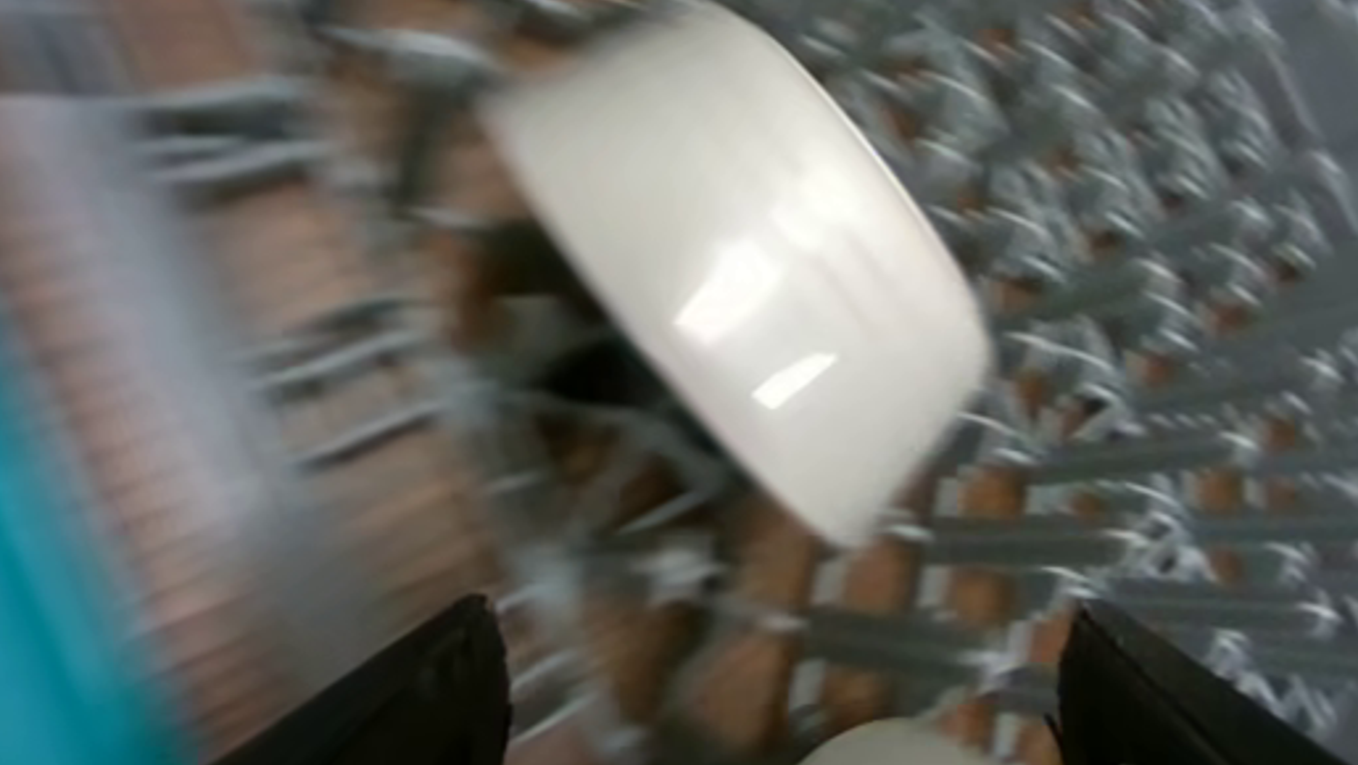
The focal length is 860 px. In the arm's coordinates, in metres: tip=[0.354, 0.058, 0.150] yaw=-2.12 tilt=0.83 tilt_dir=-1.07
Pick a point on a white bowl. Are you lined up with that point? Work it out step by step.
White bowl: pixel (726, 212)
Spot straight below the gripper: (516, 597)
Error right in the image ≈ 0.008 m
Error up in the image ≈ 0.067 m
Image right, in the arm's axes = (cos(yaw), sin(yaw)) = (cos(-2.12), sin(-2.12)) = (-0.522, -0.853)
Image up, in the arm's axes = (-sin(yaw), cos(yaw)) = (0.853, -0.522)
Move = error right · image right + error up · image up = 0.008 · (-0.522, -0.853) + 0.067 · (0.853, -0.522) = (0.053, -0.042) m
New position = tip + move = (0.354, 0.058) + (0.053, -0.042) = (0.407, 0.016) m
Length of the move = √(0.053² + (-0.042)²) = 0.068 m
Lined up (within 0.02 m)? 0.068 ≥ 0.02, so no
